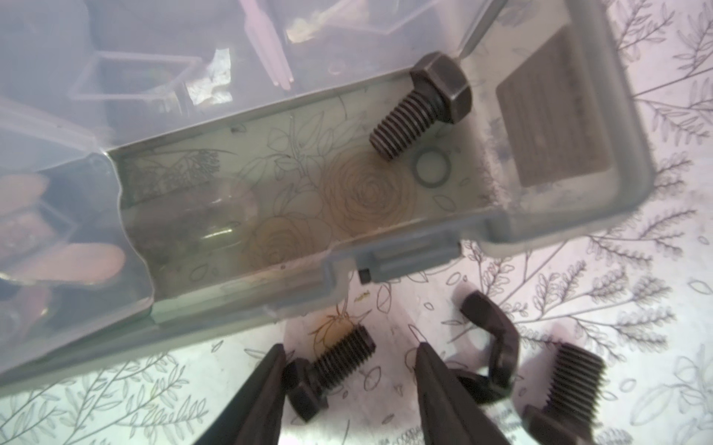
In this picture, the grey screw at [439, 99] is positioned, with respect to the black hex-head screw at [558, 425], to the left.
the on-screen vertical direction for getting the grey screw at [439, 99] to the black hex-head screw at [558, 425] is down
